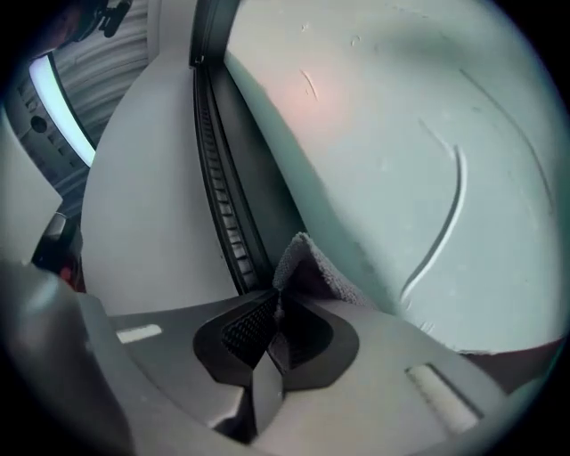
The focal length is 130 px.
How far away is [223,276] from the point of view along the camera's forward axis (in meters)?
0.21

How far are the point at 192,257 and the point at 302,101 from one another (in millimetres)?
262

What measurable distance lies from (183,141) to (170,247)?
0.24 metres

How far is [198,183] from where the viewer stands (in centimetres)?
23.2

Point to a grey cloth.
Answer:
(306, 266)

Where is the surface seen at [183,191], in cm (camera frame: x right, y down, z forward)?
(-19.1, -6.5, 21.8)

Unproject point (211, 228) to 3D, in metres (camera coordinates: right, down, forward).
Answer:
(-0.127, 0.006, 0.222)

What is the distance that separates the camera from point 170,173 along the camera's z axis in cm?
21.5

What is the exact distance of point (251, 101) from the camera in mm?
160

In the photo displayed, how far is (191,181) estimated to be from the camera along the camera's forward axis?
0.23 metres

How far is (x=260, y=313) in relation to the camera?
0.279 feet

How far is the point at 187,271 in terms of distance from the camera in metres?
0.19

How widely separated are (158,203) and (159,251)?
88 mm

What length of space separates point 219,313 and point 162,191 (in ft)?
0.86

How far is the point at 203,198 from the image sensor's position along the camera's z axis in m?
0.23

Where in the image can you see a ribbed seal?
[219, 187]

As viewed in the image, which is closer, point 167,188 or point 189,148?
point 167,188

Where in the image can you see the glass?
(419, 134)
